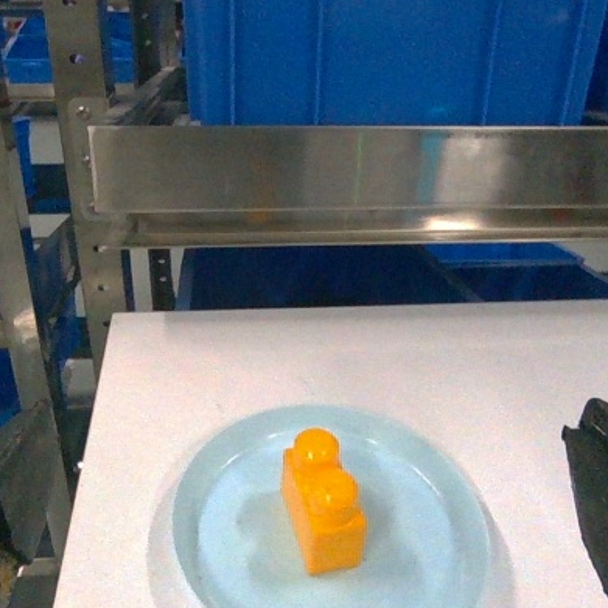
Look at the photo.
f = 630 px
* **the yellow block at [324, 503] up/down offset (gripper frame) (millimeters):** down: 193
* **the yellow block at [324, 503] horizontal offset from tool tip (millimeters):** right: 27
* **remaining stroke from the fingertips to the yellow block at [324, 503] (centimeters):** 15.0
